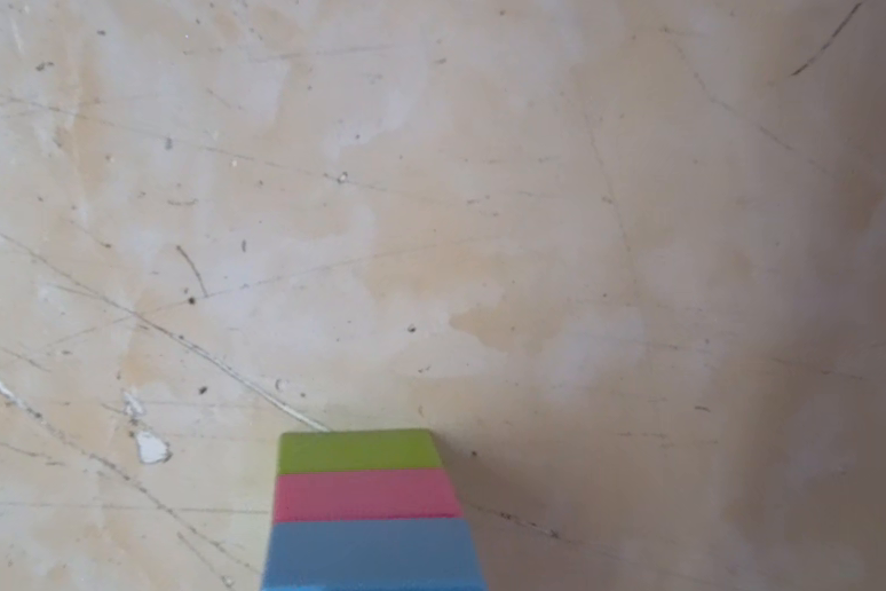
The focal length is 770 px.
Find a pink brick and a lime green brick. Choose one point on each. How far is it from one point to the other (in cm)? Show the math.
Pink brick: at (316, 496), depth ≈ 13.2 cm
Lime green brick: at (400, 449), depth ≈ 15.1 cm
Difference in the image plane ≈ 1.6 cm
Depth difference = 15.1 - 13.2 = 1.9 cm
Straight-line distance = sqrt(difference in the image plane^2 + depth difference^2) = sqrt(1.6^2 + 1.9^2) = 2.5 cm
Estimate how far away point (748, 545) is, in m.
0.179
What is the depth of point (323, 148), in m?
0.146
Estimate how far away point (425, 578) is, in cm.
10.9
